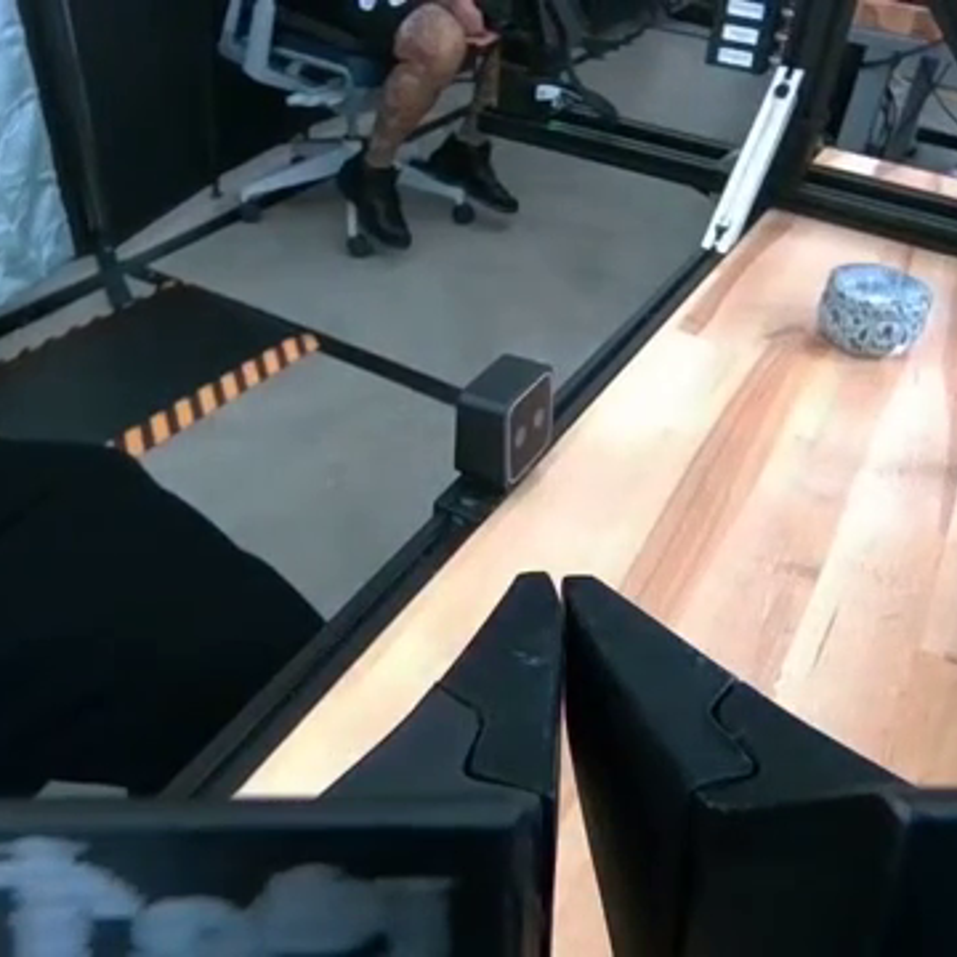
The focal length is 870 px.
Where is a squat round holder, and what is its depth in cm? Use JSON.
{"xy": [873, 315], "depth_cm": 50.8}
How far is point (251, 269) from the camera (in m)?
2.303
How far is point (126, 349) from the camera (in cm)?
197.5
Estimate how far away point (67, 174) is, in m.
2.053
